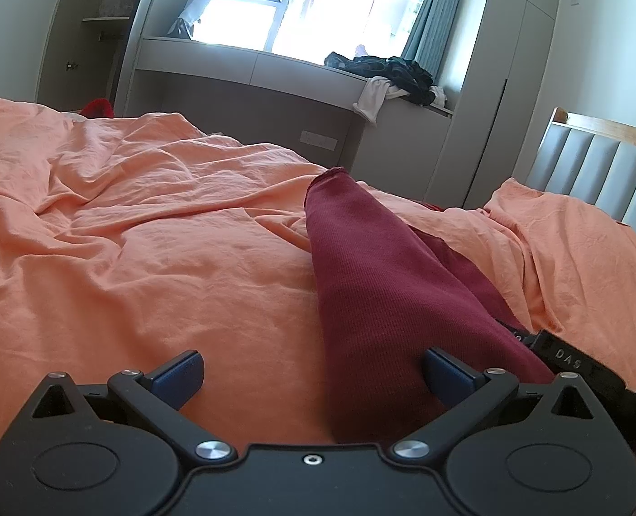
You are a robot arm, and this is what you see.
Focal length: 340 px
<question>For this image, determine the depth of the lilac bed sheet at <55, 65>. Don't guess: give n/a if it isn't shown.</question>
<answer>n/a</answer>
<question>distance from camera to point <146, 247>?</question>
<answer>0.243 metres</answer>
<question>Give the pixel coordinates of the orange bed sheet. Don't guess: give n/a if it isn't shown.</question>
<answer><128, 239></answer>
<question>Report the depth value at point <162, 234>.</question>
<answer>0.273 metres</answer>
